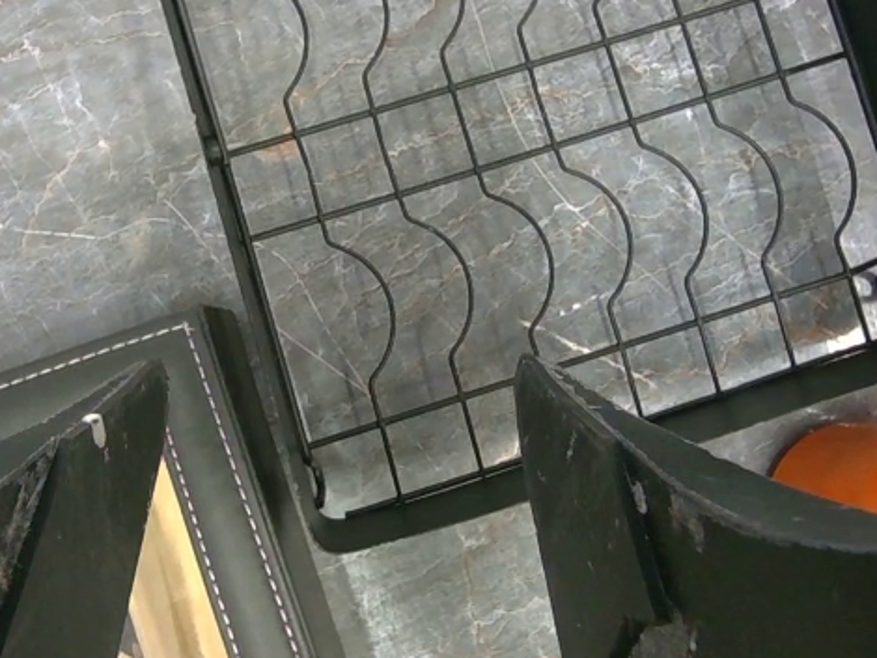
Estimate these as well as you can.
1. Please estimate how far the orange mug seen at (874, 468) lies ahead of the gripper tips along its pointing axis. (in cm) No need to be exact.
It's 4 cm.
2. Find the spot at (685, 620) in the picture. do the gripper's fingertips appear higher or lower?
The gripper's fingertips are higher in the picture.
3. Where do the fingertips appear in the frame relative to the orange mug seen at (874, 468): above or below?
In the frame, the fingertips are above the orange mug seen at (874, 468).
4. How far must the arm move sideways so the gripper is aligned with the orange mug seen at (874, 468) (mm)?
From here, 201 mm to the right.
